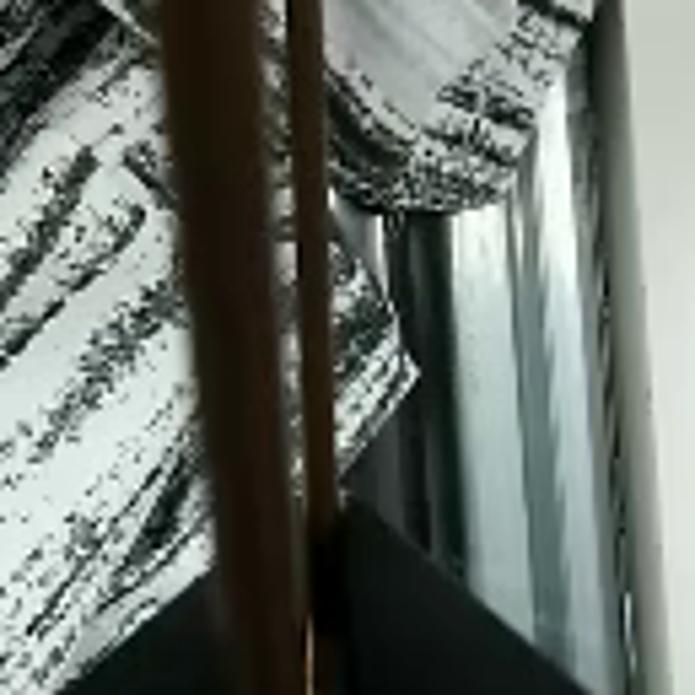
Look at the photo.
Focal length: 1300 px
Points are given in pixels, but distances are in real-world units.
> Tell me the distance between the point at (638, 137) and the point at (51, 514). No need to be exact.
Approximately 16 centimeters.
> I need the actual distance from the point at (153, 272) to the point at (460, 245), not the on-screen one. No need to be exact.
I'd say 9 centimeters.
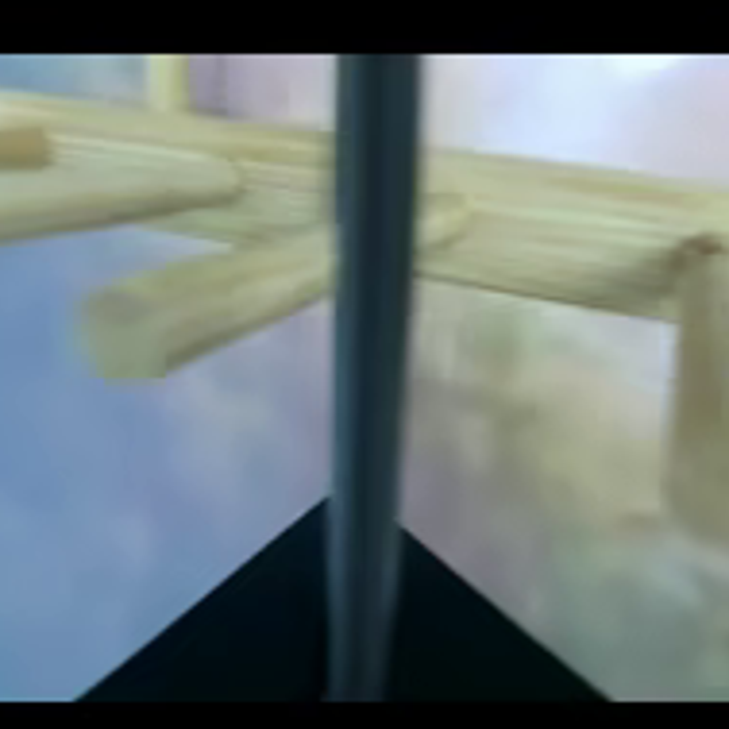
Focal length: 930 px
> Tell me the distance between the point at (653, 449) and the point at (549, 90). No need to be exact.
Approximately 6 centimeters.
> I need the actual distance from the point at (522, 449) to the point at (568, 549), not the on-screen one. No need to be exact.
I'd say 2 centimeters.
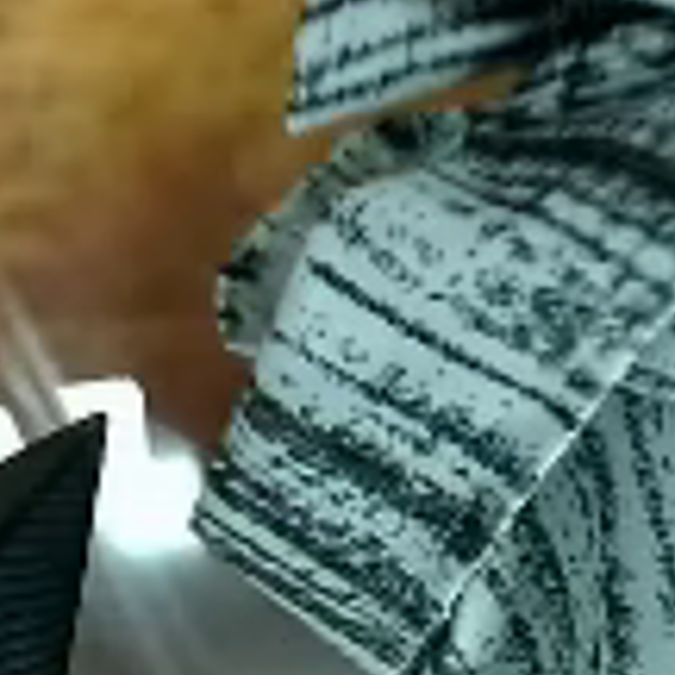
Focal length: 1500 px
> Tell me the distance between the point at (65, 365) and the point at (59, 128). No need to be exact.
Approximately 4 centimeters.
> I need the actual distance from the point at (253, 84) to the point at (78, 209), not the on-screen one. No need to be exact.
I'd say 3 centimeters.
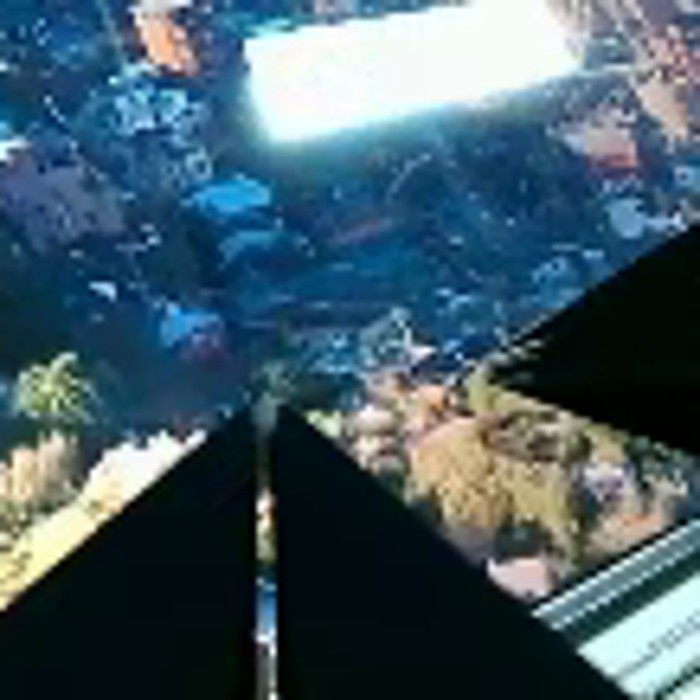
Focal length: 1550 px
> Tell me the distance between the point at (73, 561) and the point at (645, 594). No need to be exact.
Approximately 66 centimeters.
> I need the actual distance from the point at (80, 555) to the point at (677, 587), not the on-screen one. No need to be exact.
I'd say 68 centimeters.
